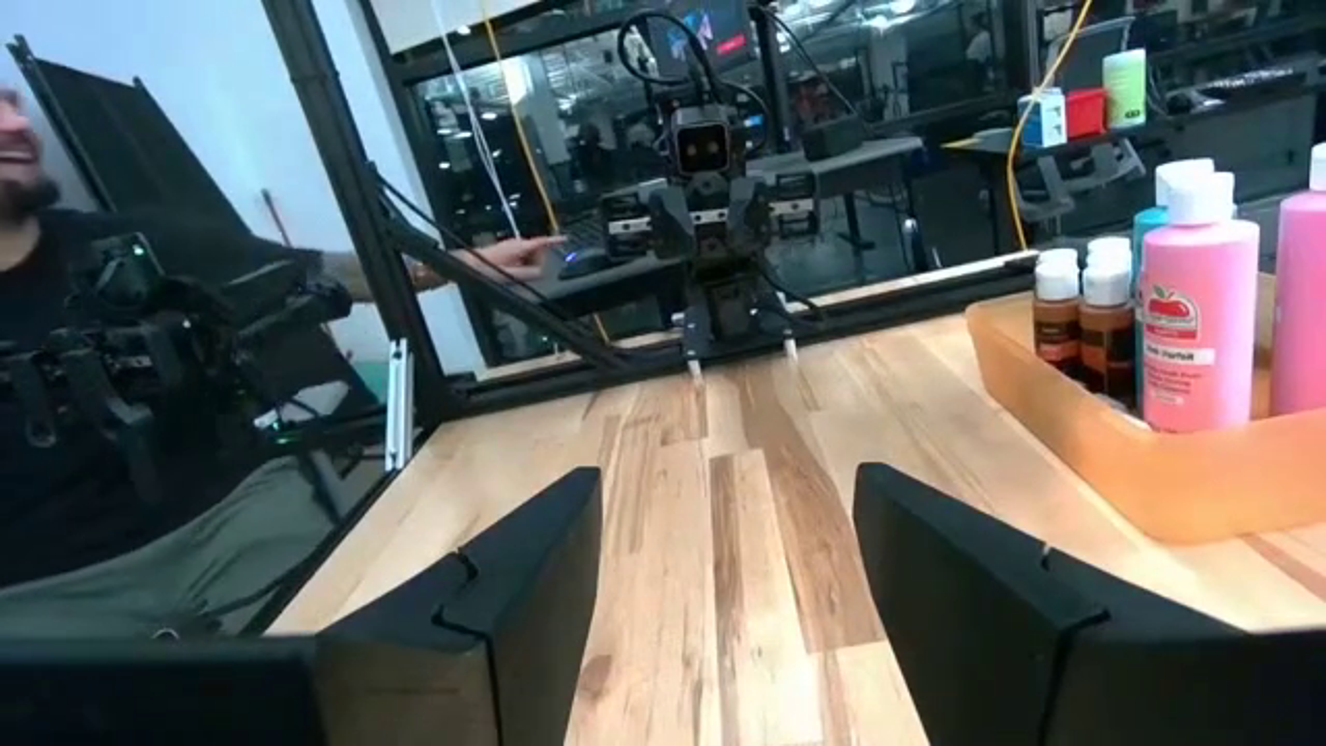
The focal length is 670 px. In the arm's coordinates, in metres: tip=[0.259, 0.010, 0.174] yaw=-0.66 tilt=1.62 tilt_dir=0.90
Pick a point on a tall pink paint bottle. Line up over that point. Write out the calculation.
Tall pink paint bottle: at (1198, 272)
Spot straight below the gripper: below the picture
Error right in the picture ≈ 0.254 m
Error up in the picture ≈ 0.247 m
Picture right, in the arm's axes = (cos(yaw), sin(yaw)) = (cos(-0.66), sin(-0.66)) = (0.790, -0.613)
Picture up, in the arm's axes = (-sin(yaw), cos(yaw)) = (0.613, 0.790)
Move = error right · picture right + error up · picture up = 0.254 · (0.790, -0.613) + 0.247 · (0.613, 0.790) = (0.352, 0.039) m
New position = tip + move = (0.259, 0.010) + (0.352, 0.039) = (0.611, 0.049) m
Length of the move = √(0.352² + 0.039²) = 0.354 m
Already lined up (within 0.02 m)? 0.354 ≥ 0.02, so no
